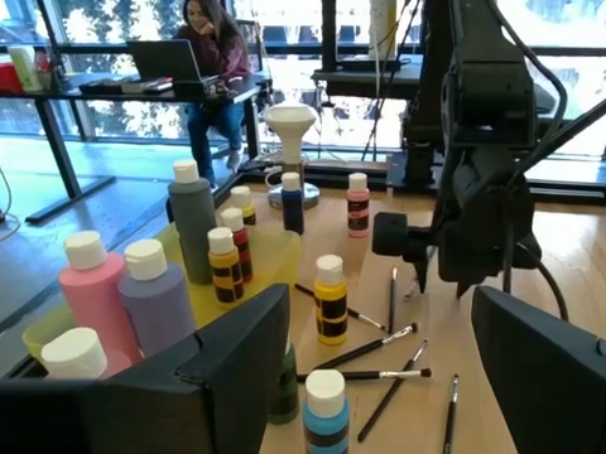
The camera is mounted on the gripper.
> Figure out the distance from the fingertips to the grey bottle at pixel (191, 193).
422 mm away.
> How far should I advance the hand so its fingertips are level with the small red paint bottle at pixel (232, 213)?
Around 387 mm forward.
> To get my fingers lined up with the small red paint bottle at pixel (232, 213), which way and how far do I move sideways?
Best guess: 147 mm to the left.
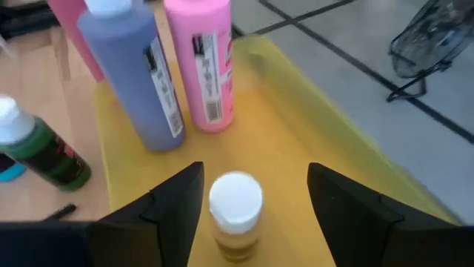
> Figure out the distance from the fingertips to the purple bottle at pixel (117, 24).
127 mm away.
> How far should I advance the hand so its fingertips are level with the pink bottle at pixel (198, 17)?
Around 88 mm forward.
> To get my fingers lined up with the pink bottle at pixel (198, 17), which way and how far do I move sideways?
Best guess: 37 mm to the left.
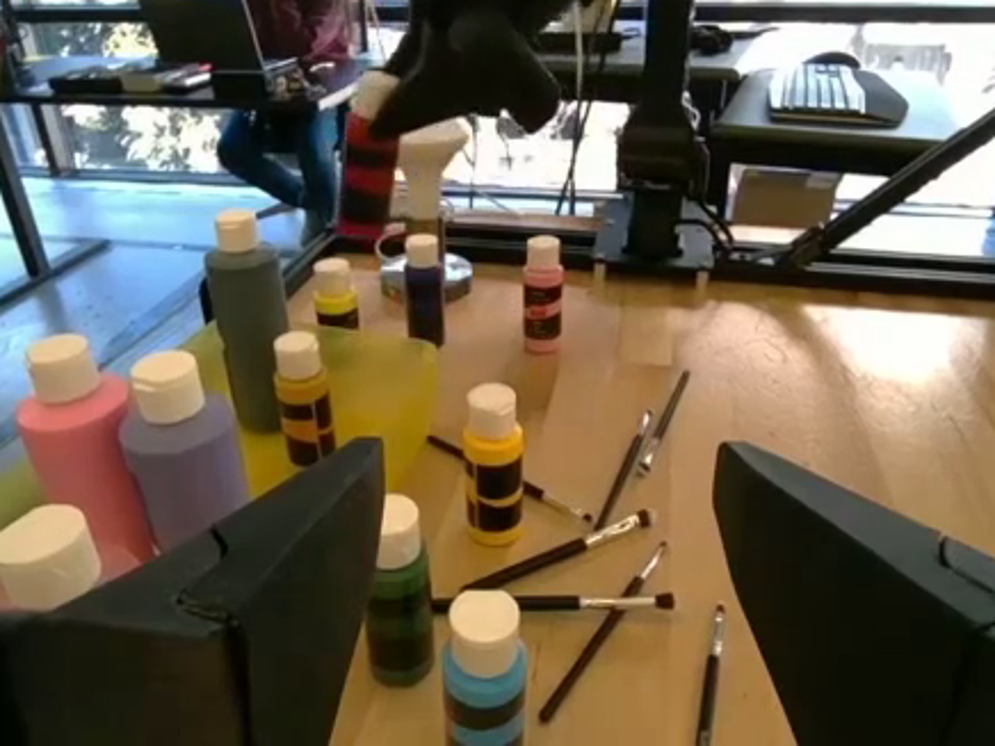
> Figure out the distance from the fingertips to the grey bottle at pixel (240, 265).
422 mm away.
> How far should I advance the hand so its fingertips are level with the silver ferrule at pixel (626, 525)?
Around 295 mm forward.
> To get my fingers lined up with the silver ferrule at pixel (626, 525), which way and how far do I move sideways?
Best guess: 80 mm to the right.
